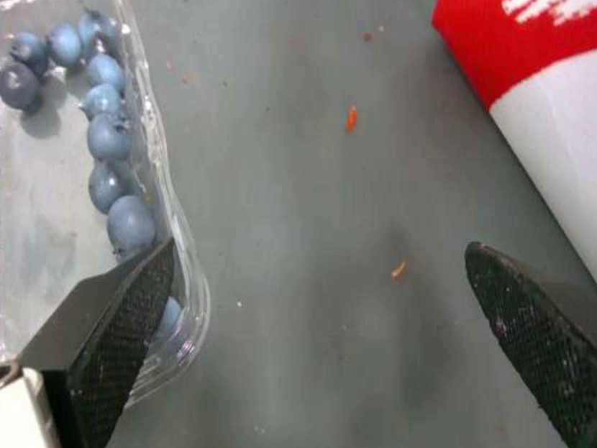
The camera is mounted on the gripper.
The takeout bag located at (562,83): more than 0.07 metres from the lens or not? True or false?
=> true
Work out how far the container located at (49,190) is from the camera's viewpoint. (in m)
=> approx. 0.176 metres
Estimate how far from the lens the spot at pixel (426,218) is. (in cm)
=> approx. 16.8 centimetres
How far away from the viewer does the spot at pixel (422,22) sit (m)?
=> approx. 0.244 metres
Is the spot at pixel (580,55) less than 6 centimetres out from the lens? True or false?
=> false
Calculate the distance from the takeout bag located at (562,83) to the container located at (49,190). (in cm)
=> approx. 23.5 centimetres
